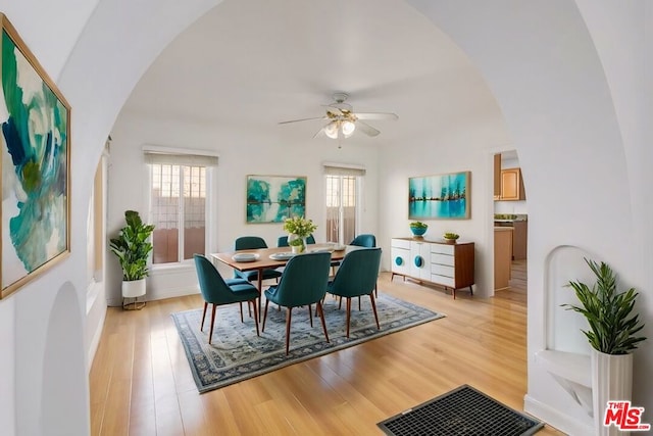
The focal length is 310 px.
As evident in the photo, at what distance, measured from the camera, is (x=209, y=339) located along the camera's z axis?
2.91 meters

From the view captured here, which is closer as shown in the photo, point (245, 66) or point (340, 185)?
point (245, 66)

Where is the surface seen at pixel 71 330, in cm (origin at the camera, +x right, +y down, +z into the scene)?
(-98, 43, 121)

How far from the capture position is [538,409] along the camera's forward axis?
191 centimetres

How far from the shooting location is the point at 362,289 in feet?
10.4

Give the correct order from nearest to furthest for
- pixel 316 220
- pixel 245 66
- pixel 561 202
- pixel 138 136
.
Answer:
1. pixel 561 202
2. pixel 245 66
3. pixel 138 136
4. pixel 316 220

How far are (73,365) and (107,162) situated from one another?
11.0ft

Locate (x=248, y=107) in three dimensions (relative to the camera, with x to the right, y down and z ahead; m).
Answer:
(-0.96, -1.35, 3.82)

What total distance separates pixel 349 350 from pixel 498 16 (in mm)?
2632

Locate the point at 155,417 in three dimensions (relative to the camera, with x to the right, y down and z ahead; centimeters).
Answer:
(-105, 122, 192)

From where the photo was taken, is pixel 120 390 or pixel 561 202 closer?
pixel 561 202

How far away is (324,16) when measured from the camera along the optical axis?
6.64 feet

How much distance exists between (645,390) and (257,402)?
210 cm

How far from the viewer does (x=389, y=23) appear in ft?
6.93

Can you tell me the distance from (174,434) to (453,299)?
3.65 meters

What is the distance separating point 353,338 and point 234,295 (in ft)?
4.01

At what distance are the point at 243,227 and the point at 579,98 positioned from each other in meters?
4.35

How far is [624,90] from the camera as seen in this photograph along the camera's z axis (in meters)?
1.36

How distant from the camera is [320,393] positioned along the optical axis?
2172 millimetres

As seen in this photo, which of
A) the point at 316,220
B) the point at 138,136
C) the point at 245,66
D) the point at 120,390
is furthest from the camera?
the point at 316,220

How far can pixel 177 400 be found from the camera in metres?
2.07

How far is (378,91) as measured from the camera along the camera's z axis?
3.30 meters

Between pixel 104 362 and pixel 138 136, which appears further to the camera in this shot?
pixel 138 136
